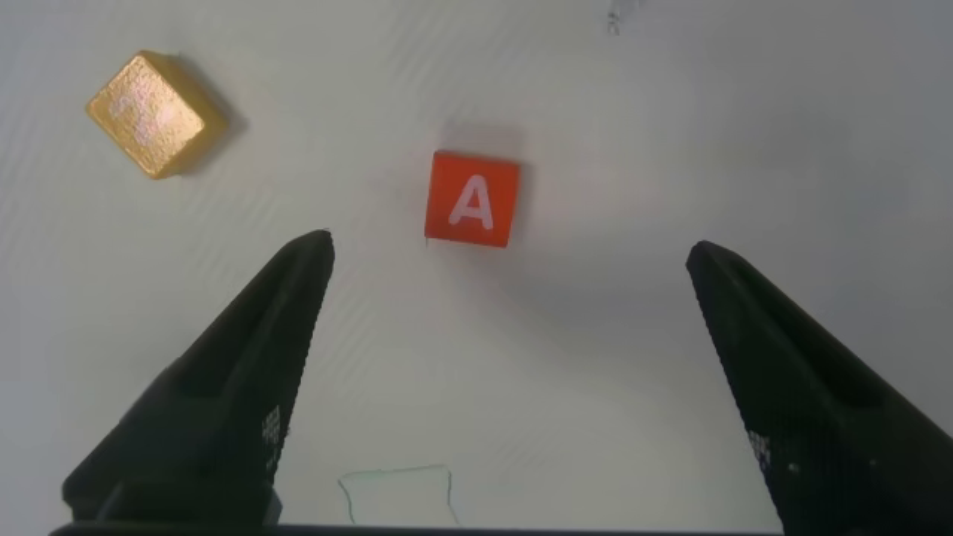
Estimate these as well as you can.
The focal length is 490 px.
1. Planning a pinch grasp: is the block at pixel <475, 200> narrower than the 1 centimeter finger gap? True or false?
false
